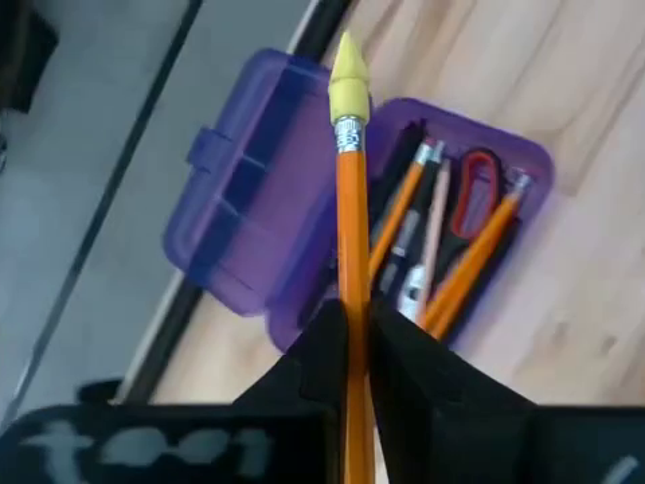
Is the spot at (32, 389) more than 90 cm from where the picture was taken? Yes
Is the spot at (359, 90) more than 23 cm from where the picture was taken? No
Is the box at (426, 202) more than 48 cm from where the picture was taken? No
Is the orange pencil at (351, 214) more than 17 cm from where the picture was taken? No
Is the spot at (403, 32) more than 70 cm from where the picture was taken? No
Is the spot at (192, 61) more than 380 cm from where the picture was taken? No
